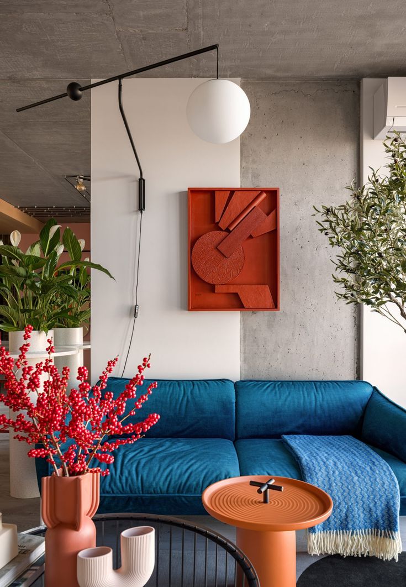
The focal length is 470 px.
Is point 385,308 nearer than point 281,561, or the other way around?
point 281,561

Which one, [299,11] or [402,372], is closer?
[299,11]

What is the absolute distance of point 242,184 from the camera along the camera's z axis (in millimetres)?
3221

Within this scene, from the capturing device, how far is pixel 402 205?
2289 mm

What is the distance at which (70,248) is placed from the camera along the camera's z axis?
317 cm

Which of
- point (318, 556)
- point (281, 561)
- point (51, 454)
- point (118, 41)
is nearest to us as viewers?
point (51, 454)

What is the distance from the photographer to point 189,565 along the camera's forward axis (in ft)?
7.02

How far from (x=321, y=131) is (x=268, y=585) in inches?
108

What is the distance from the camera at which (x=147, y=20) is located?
2.54 metres

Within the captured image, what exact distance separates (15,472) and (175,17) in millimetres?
2838

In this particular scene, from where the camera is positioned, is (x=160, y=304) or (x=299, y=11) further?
(x=160, y=304)

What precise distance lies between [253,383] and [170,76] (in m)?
2.13

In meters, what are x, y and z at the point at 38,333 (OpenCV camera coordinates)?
(-1.02, 0.25, 2.89)

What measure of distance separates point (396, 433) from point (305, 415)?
1.84 feet

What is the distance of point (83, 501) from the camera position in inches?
41.9

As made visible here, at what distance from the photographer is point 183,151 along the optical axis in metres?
3.20

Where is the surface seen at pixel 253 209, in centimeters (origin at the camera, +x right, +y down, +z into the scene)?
(34, -57, 314)

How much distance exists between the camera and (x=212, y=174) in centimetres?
320

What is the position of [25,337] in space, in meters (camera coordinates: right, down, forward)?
(-0.39, 0.10, 1.03)

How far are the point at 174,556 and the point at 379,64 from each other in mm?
3139

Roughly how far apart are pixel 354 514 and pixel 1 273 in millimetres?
2326

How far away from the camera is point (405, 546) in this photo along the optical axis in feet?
7.52

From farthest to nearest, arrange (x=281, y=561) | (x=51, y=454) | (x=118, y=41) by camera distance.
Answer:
(x=118, y=41) → (x=281, y=561) → (x=51, y=454)
